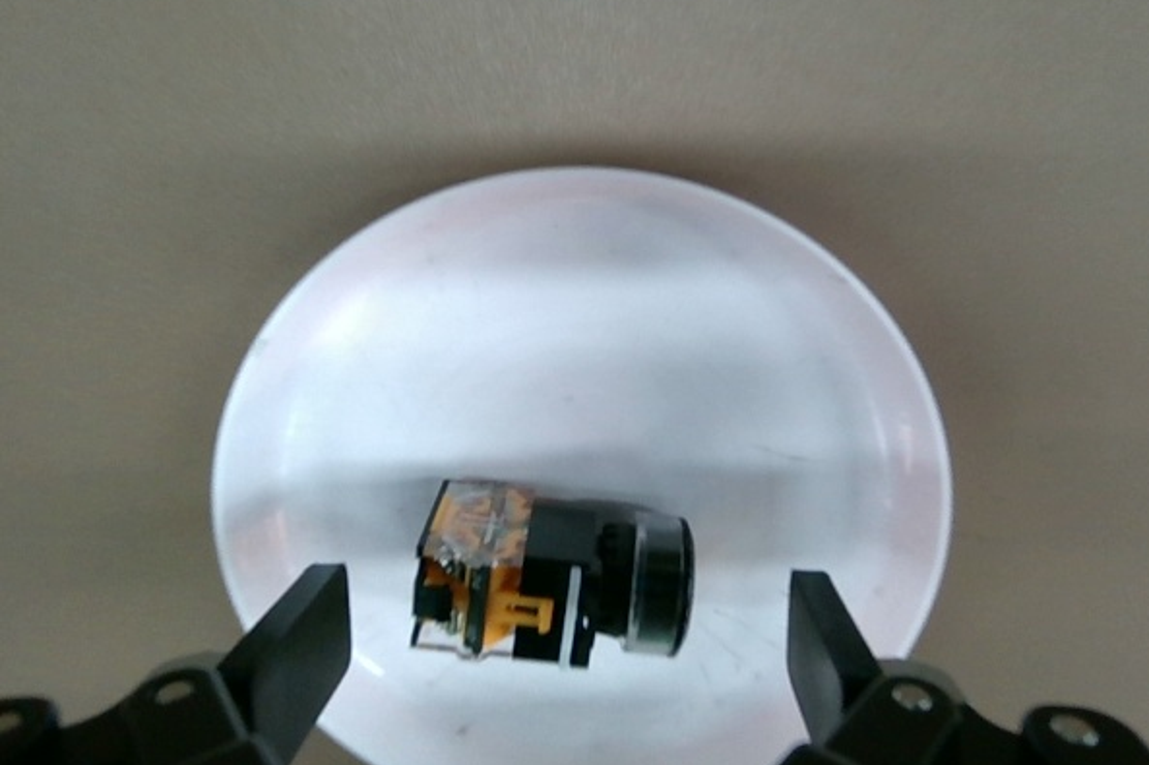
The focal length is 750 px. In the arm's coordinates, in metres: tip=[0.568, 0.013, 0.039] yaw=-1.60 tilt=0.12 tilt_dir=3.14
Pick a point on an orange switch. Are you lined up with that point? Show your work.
Orange switch: pixel (553, 583)
Spot straight below the gripper: (578, 556)
Error right in the image: about -0.006 m
Error up in the image: about -0.005 m
Image right, in the arm's axes = (cos(yaw), sin(yaw)) = (cos(-1.60), sin(-1.60)) = (-0.029, -1.000)
Image up, in the arm's axes = (-sin(yaw), cos(yaw)) = (1.000, -0.029)
Move = error right * image right + error up * image up = -0.006 * (-0.029, -1.000) + (-0.005) * (1.000, -0.029) = (-0.005, 0.006) m
Target = tip + move = (0.568, 0.013) + (-0.005, 0.006) = (0.563, 0.019) m
Distance to move = sqrt((-0.005)^2 + 0.006^2) = 0.008 m
Lined up (within 0.02 m)? 0.008 < 0.02, so yes
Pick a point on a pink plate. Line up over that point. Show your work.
Pink plate: pixel (582, 312)
Spot straight below the gripper: (578, 556)
Error right in the image: about 0.000 m
Error up in the image: about 0.052 m
Image right, in the arm's axes = (cos(yaw), sin(yaw)) = (cos(-1.60), sin(-1.60)) = (-0.029, -1.000)
Image up, in the arm's axes = (-sin(yaw), cos(yaw)) = (1.000, -0.029)
Move = error right * image right + error up * image up = 0.000 * (-0.029, -1.000) + 0.052 * (1.000, -0.029) = (0.052, -0.002) m
Target = tip + move = (0.568, 0.013) + (0.052, -0.002) = (0.620, 0.011) m
Distance to move = sqrt(0.052^2 + (-0.002)^2) = 0.052 m
Already lined up (within 0.02 m)? 0.052 >= 0.02, so no
